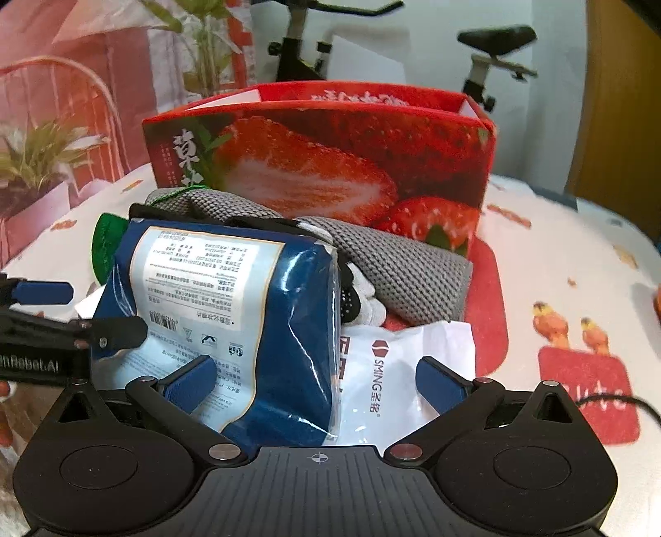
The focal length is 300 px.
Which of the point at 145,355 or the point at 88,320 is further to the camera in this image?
the point at 145,355

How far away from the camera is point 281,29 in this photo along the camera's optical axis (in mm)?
746

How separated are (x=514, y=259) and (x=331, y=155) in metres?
0.199

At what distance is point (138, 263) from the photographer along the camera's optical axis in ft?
0.515

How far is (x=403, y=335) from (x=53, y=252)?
44.9 centimetres

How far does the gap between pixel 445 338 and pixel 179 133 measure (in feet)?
0.870

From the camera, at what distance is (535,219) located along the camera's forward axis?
12.26 inches

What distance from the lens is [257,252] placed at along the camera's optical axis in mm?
147

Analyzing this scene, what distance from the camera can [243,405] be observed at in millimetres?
140

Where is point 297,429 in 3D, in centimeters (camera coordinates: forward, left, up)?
(13.0, 0.8, -6.4)

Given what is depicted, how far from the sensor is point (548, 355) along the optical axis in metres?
0.169

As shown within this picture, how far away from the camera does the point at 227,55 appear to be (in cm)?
64.2

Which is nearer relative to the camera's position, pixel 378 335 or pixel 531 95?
pixel 378 335

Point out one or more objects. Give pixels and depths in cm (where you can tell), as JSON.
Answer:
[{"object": "blue plastic pack", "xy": [231, 314], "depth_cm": 14.3}, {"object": "exercise bike", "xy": [488, 46]}, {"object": "potted plant", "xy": [37, 165]}, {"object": "grey knit cloth", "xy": [405, 269], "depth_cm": 19.3}]

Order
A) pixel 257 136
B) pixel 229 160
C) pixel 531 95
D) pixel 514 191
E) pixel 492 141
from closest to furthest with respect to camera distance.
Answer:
pixel 492 141 < pixel 257 136 < pixel 229 160 < pixel 514 191 < pixel 531 95

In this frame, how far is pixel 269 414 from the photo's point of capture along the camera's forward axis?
0.135m

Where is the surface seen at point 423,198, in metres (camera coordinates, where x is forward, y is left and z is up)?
(0.194, -0.073, 0.061)

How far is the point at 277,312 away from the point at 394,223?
12.3 centimetres
